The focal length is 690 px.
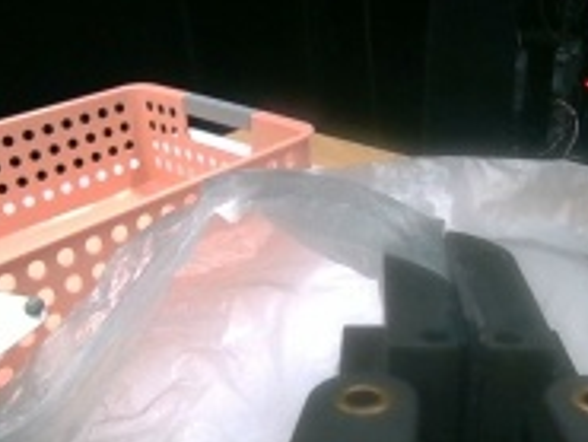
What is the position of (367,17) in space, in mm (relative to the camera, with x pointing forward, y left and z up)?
(1434, -154, 414)

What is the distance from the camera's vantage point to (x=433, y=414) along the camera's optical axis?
8.0cm

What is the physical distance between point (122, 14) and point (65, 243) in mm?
1087

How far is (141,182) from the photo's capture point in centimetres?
60.5

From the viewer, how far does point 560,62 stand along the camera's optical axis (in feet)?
6.113

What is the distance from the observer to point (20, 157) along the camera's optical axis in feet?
1.755

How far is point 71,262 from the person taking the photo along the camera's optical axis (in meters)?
0.351

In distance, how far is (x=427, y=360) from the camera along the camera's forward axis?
0.080m

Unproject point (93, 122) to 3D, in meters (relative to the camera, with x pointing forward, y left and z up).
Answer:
(0.568, 0.153, 0.075)

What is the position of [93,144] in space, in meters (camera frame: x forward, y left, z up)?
(0.572, 0.154, 0.059)

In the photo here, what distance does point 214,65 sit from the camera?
5.072 feet

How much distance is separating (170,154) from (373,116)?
1001mm

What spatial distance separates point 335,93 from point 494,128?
469 mm

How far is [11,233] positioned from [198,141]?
15.3cm

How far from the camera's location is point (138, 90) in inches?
23.01

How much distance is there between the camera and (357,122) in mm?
1544
